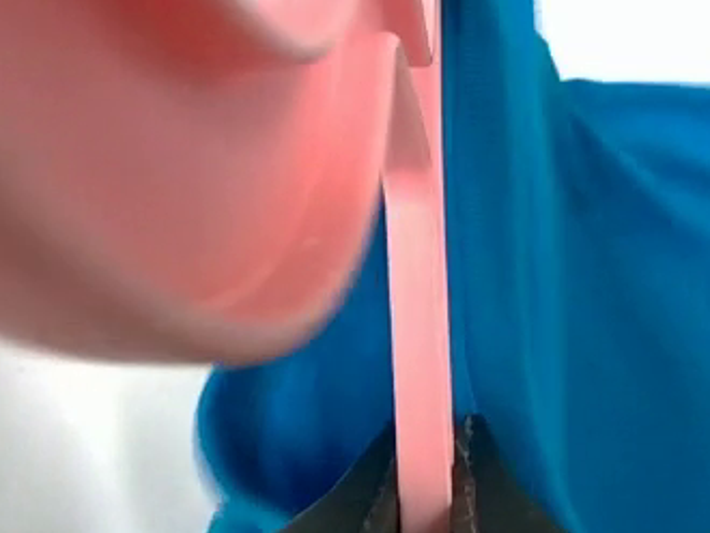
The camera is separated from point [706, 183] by 34 cm.
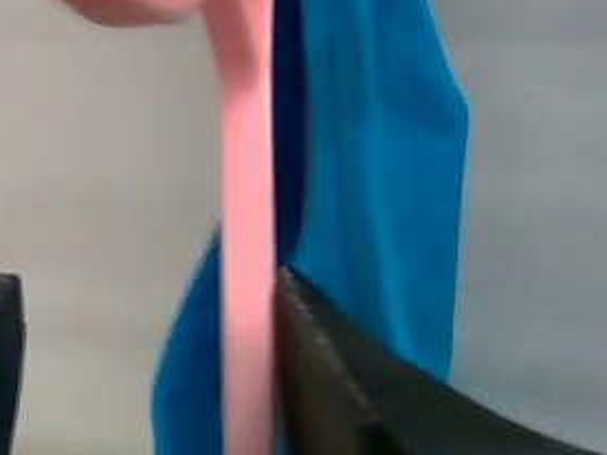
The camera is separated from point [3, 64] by 50 cm.
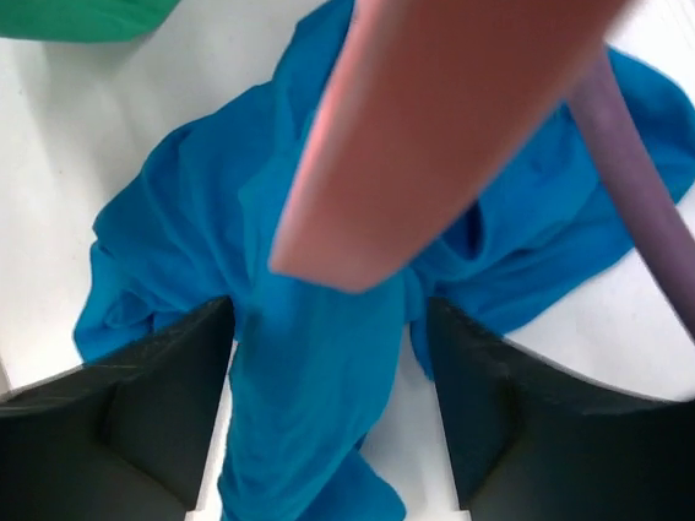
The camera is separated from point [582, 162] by 24 cm.
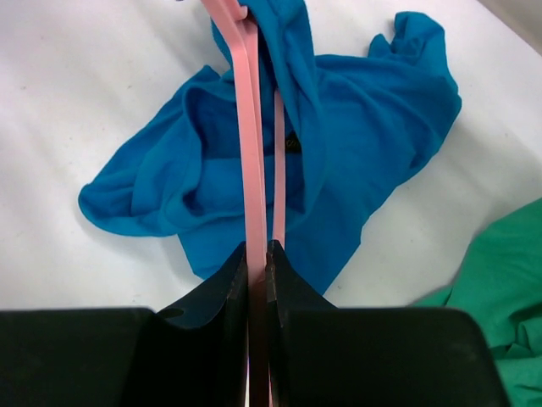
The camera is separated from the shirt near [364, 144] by 31 cm.
